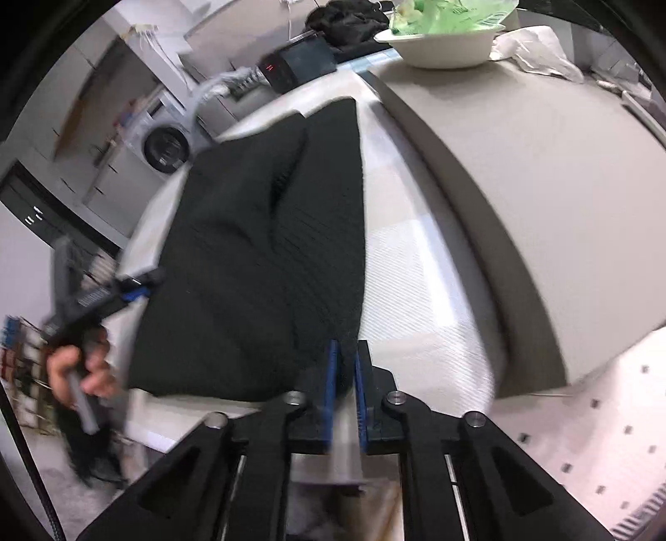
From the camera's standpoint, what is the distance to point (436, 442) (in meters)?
0.06

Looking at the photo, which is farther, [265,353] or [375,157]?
[375,157]

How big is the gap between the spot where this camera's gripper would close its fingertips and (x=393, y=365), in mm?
25

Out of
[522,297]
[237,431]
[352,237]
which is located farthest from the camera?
[352,237]

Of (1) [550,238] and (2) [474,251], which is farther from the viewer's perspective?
(2) [474,251]

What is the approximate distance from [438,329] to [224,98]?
6.613 ft

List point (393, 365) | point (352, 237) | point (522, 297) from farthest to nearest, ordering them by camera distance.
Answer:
point (352, 237), point (393, 365), point (522, 297)

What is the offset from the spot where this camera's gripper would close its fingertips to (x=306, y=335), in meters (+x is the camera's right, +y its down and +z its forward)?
(-0.021, -0.010, 0.009)

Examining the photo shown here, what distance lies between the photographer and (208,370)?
141mm

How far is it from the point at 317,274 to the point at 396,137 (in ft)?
0.54

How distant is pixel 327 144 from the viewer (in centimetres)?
22.6

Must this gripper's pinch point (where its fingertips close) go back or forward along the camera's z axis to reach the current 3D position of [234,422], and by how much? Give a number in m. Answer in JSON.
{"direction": "back", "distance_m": 0.062}

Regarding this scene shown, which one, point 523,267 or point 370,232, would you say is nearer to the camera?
point 523,267

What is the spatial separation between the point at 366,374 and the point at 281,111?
0.51m

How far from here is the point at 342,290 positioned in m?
0.15

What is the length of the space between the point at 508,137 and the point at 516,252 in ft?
0.27

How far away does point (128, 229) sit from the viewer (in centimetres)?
236.5

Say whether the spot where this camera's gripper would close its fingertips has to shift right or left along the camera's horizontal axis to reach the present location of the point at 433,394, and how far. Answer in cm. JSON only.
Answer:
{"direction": "right", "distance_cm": 4.2}

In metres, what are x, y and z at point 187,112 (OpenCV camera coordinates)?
(-1.260, -1.418, 1.429)

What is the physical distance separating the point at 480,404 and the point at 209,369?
15.6 cm

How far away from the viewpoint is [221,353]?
0.14m

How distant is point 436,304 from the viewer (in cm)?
12.8

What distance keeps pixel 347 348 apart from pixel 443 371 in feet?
0.17

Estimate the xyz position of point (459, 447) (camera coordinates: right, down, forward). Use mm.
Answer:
(36, 49, 61)

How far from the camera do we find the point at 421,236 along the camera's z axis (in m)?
0.15

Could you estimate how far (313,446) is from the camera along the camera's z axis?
0.210 feet

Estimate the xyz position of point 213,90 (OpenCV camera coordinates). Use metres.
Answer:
(-0.984, -1.504, 1.325)
